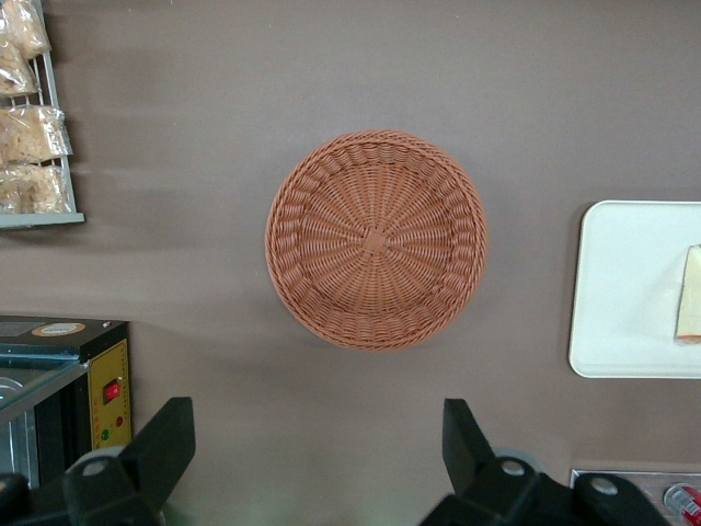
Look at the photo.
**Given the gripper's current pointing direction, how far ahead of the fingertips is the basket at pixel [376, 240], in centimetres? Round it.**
The gripper's remaining advance to be level with the basket at pixel [376, 240] is 45 cm.

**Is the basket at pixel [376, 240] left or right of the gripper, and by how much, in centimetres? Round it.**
Taken left-right from the claw, the basket at pixel [376, 240] is located 5 cm to the right.

